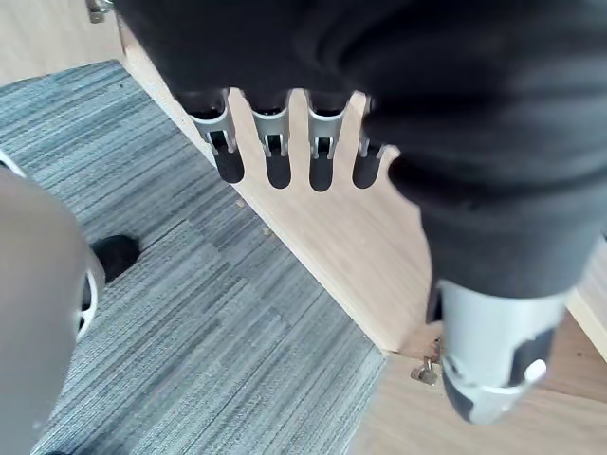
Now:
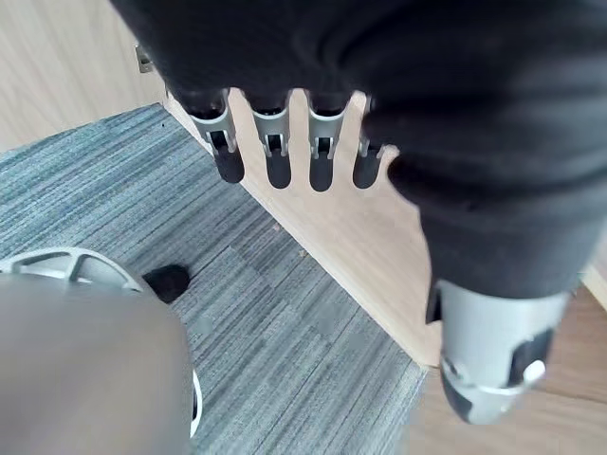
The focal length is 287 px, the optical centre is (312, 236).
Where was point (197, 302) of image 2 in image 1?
[147, 276]
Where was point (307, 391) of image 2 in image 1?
[262, 373]
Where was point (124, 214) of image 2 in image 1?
[71, 178]
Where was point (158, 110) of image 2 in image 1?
[117, 69]
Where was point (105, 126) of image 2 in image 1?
[57, 83]
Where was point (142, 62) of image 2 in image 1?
[92, 10]
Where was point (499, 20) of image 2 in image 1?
on the gripper
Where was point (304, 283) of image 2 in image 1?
[267, 263]
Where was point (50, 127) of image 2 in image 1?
out of view
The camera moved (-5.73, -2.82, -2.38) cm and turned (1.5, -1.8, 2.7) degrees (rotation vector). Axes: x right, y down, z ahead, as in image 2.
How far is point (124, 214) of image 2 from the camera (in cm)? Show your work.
Same point in image 1: (71, 178)
Lens distortion: small
Corrected for the turn = (71, 178) rotated by (-1.5, 1.8, -2.7) degrees = (85, 198)
Disparity in x = 85 - 124 = -39 px
Pixels from centre = 85 - 312 = -227 px
Depth = (focal length * move right - pixels from centre * move ahead) / disparity = (287 * (-5.73) - (-227) * (-2.38)) / (-39) = (-1644.51 - 540.26) / (-39) = -2184.77 / (-39) = 56.0 cm
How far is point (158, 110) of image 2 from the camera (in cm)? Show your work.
Same point in image 1: (117, 69)
Lens distortion: small
Corrected for the turn = (117, 69) rotated by (-1.5, 1.8, -2.7) degrees = (125, 91)
Disparity in x = 125 - 158 = -33 px
Pixels from centre = 125 - 312 = -187 px
Depth = (focal length * move right - pixels from centre * move ahead) / disparity = (287 * (-5.73) - (-187) * (-2.38)) / (-33) = (-1644.51 - 445.06) / (-33) = -2089.57 / (-33) = 63.3 cm
